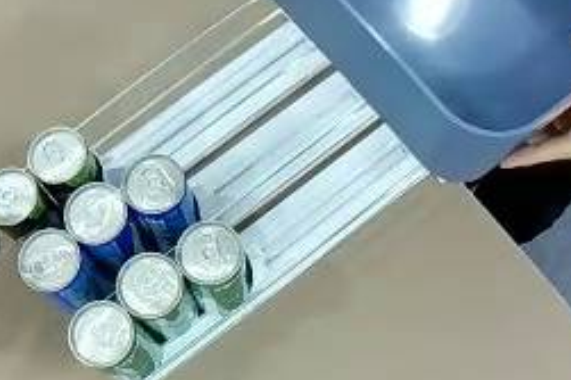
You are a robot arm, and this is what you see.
Measured across, the green can seen at (212, 258) comes to 5 cm.
The z-distance from the camera to the blue can seen at (155, 190) is 65 cm.
